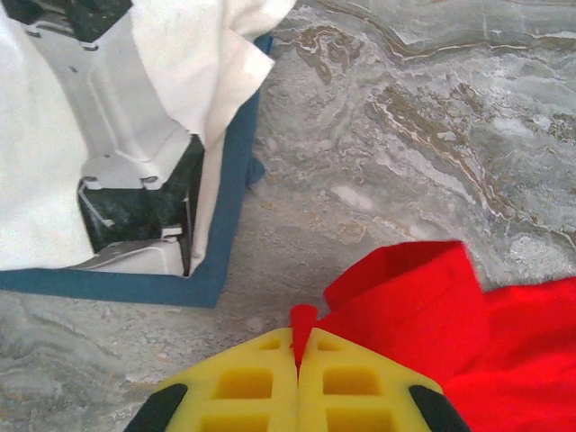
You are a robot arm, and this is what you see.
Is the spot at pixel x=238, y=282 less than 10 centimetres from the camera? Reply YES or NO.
NO

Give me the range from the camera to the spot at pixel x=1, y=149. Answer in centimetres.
14.2 centimetres

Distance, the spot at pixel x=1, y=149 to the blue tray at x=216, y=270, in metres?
0.112 metres

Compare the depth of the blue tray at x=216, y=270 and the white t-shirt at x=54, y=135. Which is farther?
The blue tray

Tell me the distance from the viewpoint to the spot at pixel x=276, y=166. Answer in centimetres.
25.7 centimetres

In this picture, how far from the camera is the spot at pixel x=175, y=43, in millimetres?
179 millimetres

